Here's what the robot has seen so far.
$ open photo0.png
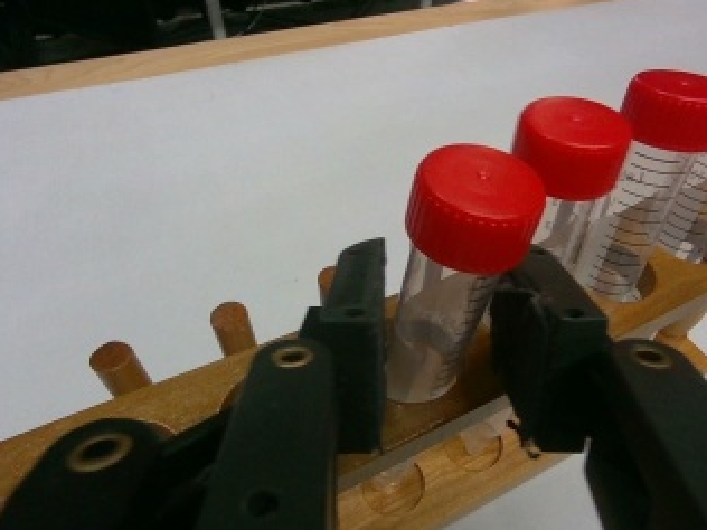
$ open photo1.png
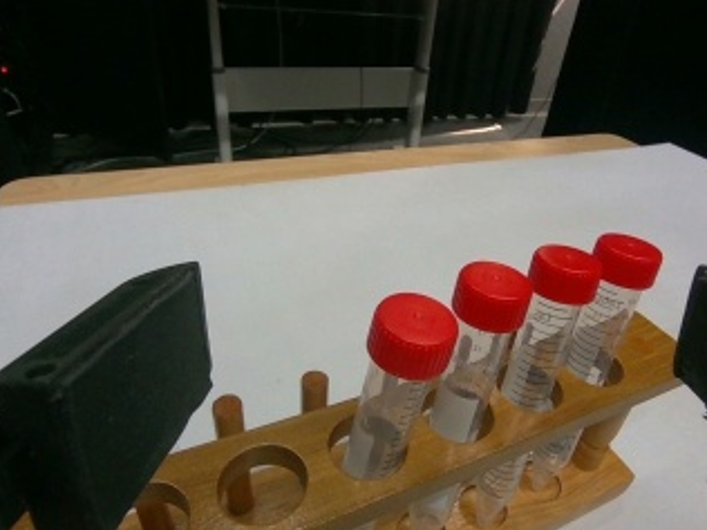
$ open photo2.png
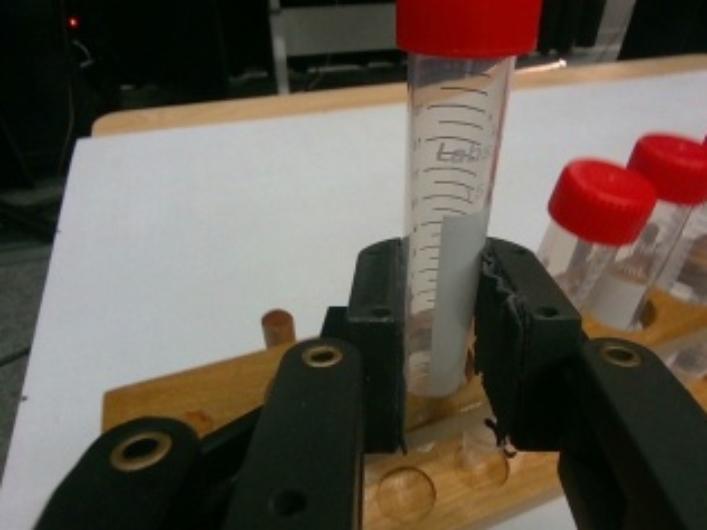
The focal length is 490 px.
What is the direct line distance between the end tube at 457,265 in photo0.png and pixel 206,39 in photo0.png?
~2.08 metres
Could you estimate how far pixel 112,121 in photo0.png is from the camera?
~0.34 metres
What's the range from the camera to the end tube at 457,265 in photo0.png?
~0.06 metres
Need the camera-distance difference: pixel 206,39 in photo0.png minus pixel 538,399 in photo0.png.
~1.80 metres
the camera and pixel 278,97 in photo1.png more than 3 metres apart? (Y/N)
N
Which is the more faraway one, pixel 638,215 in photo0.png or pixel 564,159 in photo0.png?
pixel 638,215 in photo0.png
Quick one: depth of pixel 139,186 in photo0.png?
~0.29 metres
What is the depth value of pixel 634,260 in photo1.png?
~0.14 metres
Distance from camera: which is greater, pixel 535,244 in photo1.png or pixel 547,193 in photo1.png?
pixel 547,193 in photo1.png
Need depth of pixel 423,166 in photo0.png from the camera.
~0.06 metres
